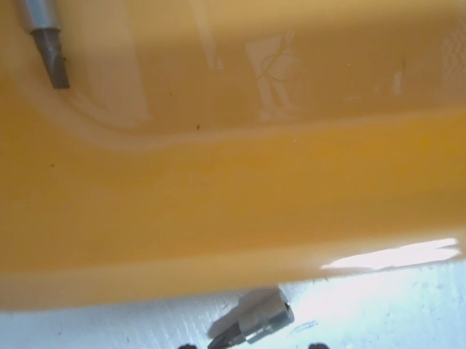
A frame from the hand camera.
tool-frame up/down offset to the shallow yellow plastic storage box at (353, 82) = Up 6 cm.
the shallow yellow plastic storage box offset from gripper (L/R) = Right 4 cm.
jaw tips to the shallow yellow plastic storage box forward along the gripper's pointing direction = 4 cm.
